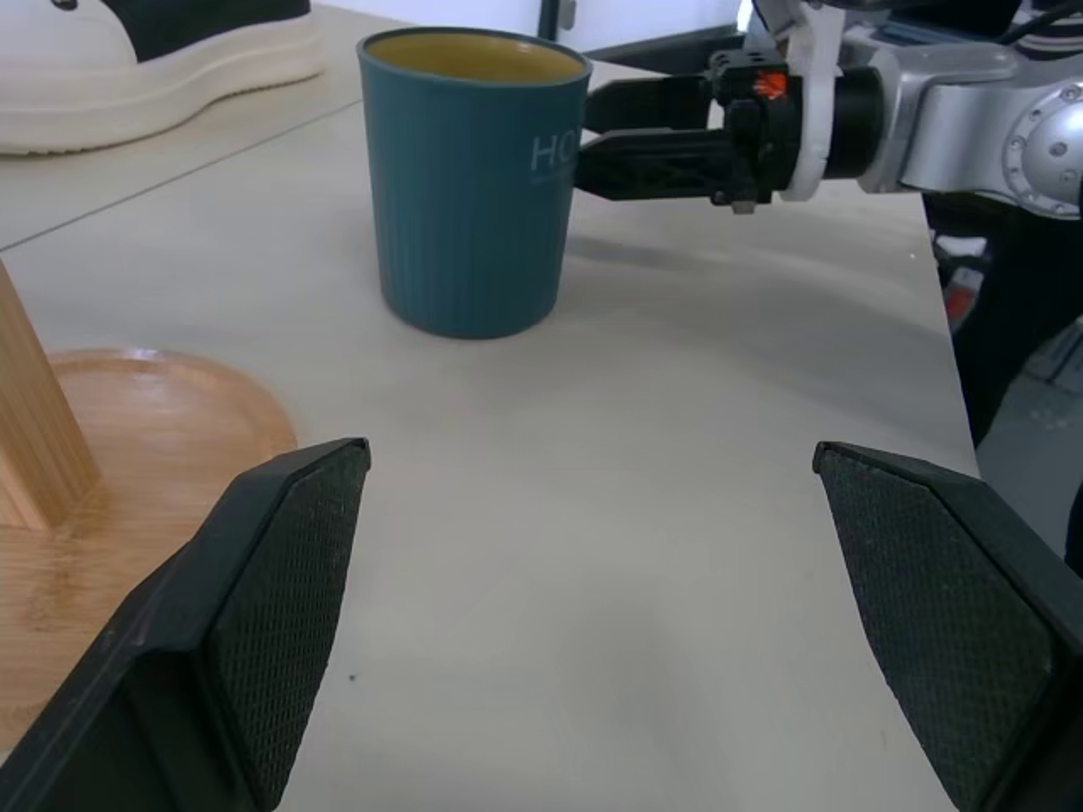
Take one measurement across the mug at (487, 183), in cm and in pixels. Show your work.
Real size: about 7.5 cm
Opposite edges: (371, 183), (572, 183)
Size in the image = 572 - 371 = 201 px
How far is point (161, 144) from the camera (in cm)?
40.6
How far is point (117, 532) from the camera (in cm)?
18.2
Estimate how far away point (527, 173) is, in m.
0.23
